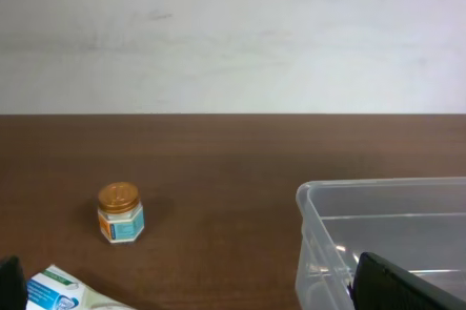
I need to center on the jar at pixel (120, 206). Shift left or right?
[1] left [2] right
1

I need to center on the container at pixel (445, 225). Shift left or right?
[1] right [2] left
1

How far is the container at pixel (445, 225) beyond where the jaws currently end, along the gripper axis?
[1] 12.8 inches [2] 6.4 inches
2

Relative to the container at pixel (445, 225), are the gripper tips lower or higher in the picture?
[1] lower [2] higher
1

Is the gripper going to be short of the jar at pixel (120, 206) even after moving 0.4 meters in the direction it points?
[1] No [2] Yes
1

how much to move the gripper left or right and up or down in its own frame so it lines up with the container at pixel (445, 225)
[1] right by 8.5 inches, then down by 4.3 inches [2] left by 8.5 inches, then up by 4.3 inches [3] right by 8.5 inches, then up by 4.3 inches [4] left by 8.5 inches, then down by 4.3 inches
1

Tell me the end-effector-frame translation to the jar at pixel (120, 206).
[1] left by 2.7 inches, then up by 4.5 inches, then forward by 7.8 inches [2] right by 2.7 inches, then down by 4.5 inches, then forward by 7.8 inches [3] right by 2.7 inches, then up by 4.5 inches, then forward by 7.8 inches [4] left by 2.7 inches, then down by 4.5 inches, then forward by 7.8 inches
4

